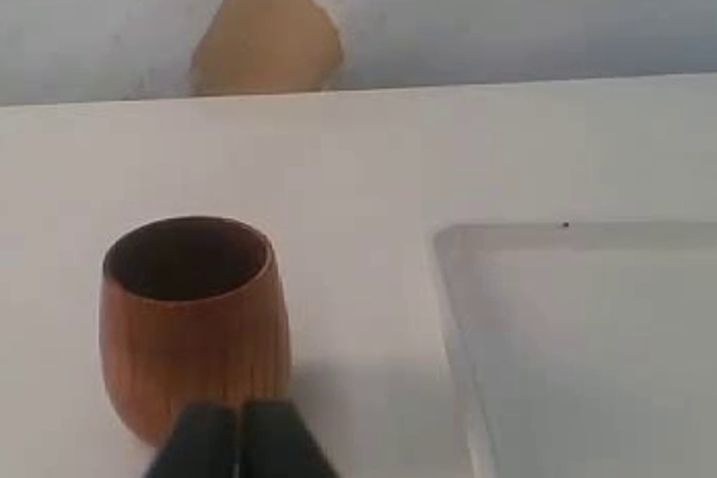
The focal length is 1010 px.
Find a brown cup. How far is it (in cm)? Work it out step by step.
Position in the image: (194, 320)
Endpoints: (99, 345), (285, 307)
Apparent span = sqrt((285 - 99)**2 + (345 - 307)**2) = 190 px
Physical span ~ 7.3 cm
Depth = focal length * physical span / apparent span = 1010 * 7.3 / 190 = 38.8 cm
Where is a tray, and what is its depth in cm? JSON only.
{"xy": [678, 396], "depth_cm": 42.4}
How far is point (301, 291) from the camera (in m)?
0.51
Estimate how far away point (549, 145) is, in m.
0.65
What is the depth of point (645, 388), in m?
0.43
